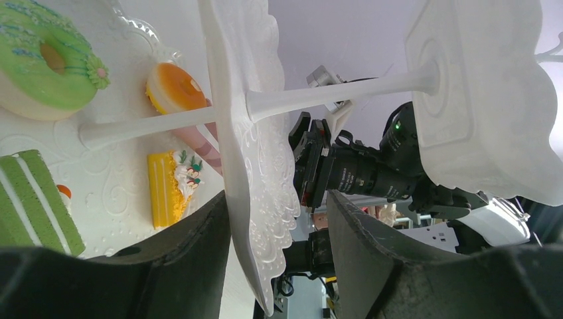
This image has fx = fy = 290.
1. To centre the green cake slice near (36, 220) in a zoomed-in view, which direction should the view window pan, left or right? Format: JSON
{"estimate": "left"}
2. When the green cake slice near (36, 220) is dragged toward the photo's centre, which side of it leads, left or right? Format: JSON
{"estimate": "right"}
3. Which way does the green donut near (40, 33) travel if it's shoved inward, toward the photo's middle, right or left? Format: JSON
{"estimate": "right"}
